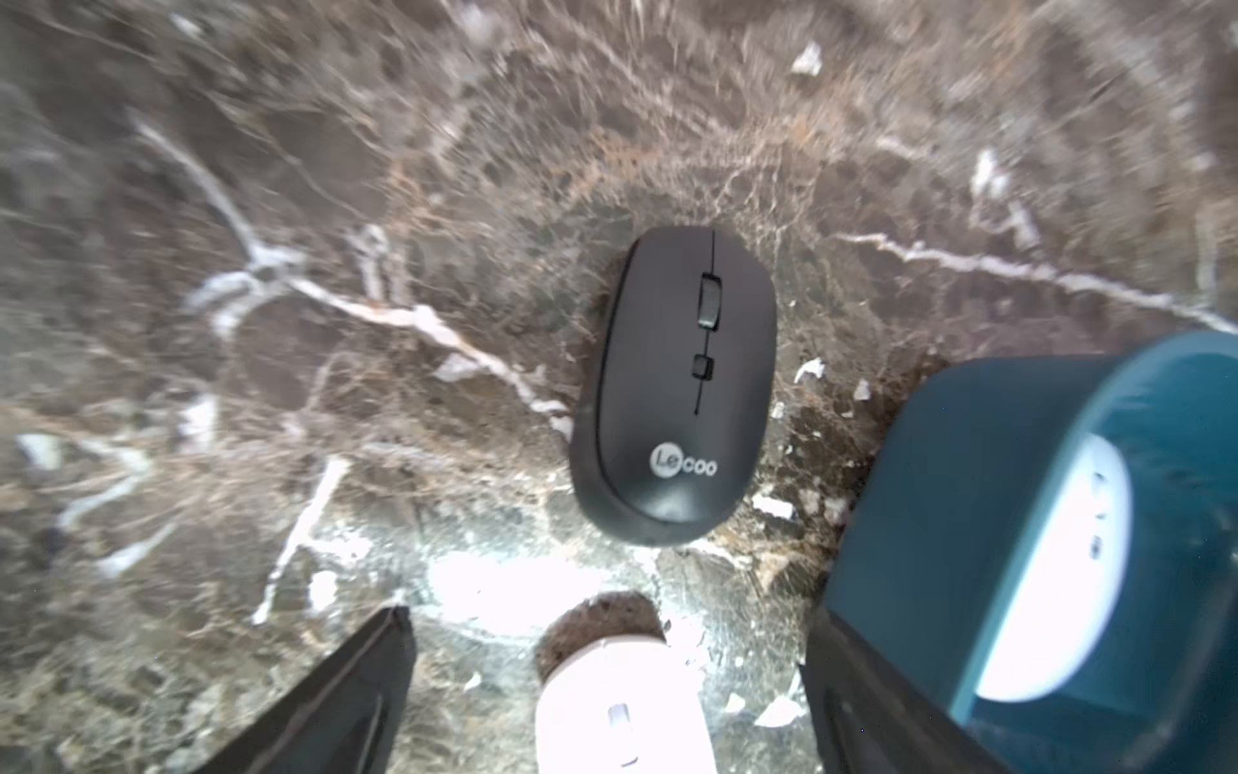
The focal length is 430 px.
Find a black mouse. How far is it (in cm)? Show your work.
Position in the image: (672, 388)
Opposite edges: (637, 544), (723, 231)
Span in pixels = sqrt((723 - 637)**2 + (544 - 231)**2) = 325 px
Real span ~ 9.5 cm
Distance = focal length * real span / span in pixels = 430 * 9.5 / 325 = 12.6 cm
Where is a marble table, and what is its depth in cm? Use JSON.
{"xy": [269, 201], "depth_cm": 12.4}
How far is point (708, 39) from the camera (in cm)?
14.3
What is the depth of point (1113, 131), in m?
0.177
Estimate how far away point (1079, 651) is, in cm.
16.8
